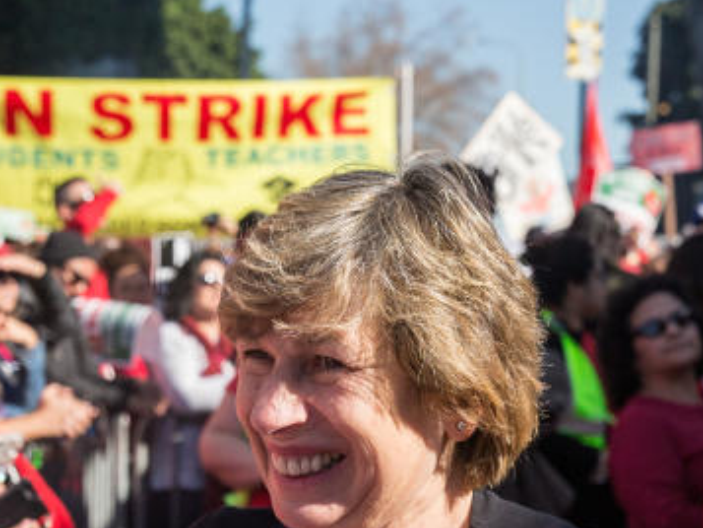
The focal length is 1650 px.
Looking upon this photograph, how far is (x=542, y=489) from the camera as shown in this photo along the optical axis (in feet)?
13.5

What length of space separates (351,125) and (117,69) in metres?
43.1

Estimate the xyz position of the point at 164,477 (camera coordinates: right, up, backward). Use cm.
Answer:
(-94, -107, -817)

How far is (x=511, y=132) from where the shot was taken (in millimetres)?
13043

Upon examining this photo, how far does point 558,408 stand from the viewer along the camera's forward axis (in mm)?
5281

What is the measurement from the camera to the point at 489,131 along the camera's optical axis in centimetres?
1298

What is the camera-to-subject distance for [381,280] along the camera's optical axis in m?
2.03

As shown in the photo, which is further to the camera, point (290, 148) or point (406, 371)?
point (290, 148)

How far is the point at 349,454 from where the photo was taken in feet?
6.72

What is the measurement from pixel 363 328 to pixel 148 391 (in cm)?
649

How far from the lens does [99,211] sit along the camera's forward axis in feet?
31.1

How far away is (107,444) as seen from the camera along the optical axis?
328 inches

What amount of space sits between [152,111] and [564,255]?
4255 mm

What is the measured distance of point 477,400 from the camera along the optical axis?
6.90 ft

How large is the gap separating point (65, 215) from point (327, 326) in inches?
308

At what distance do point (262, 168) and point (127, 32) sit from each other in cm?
4473

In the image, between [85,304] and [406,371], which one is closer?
[406,371]

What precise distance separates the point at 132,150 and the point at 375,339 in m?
7.82

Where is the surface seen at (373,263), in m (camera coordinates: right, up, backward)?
(0.03, 0.00, -2.03)

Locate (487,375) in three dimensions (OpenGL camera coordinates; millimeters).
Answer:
(174, -143, -2105)
